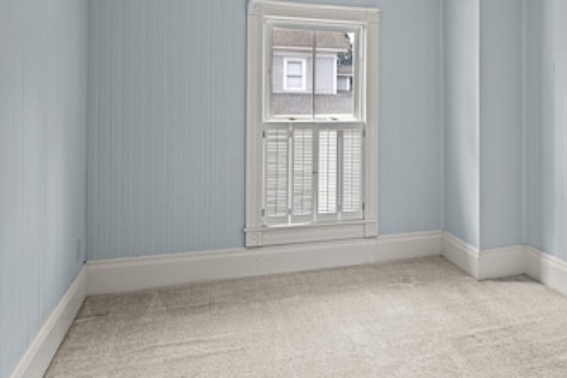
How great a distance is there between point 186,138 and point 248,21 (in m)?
1.02

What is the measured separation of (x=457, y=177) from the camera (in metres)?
4.65

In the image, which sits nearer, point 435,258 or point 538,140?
point 538,140

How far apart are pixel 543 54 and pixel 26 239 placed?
351 cm

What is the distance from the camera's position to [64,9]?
3534mm

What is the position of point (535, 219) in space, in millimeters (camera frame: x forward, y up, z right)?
(4270, -248, 1977)

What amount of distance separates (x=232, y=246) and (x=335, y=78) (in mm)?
1587

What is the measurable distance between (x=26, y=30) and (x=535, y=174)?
351 centimetres

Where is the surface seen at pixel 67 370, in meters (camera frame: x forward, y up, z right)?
(3.31, -0.91, -1.08)

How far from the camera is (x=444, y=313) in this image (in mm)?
3737

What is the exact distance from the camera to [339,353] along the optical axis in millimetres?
3296

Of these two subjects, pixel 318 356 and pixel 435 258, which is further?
pixel 435 258

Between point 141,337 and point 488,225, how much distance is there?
2.57 meters

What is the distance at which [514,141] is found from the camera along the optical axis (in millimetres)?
4290

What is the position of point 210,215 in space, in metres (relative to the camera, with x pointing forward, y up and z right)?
(4.59, -0.19, -0.54)

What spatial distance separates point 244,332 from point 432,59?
108 inches

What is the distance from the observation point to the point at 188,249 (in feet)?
15.1

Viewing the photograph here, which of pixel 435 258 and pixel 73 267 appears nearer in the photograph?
pixel 73 267

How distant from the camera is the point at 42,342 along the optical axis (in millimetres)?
3211

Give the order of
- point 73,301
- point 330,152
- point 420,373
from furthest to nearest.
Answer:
point 330,152, point 73,301, point 420,373

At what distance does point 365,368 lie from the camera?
309 centimetres

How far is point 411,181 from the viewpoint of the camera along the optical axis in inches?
192

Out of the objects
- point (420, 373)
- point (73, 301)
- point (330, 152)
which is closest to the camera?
point (420, 373)
